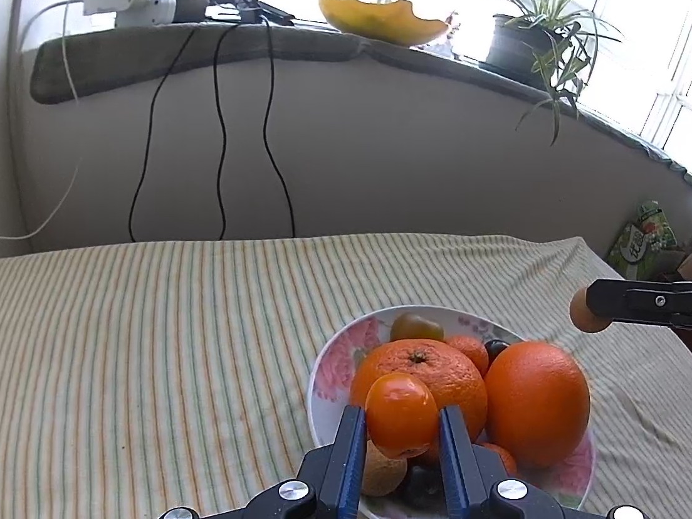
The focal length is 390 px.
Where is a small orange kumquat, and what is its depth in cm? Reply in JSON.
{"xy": [402, 415], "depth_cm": 11.3}
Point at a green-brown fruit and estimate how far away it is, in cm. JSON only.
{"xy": [417, 328], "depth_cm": 23.7}
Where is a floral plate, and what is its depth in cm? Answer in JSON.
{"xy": [327, 378], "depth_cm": 21.0}
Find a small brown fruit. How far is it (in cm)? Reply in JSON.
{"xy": [382, 469], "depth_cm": 15.6}
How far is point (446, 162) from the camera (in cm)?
53.9
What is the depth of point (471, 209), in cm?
61.8
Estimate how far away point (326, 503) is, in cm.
7.3
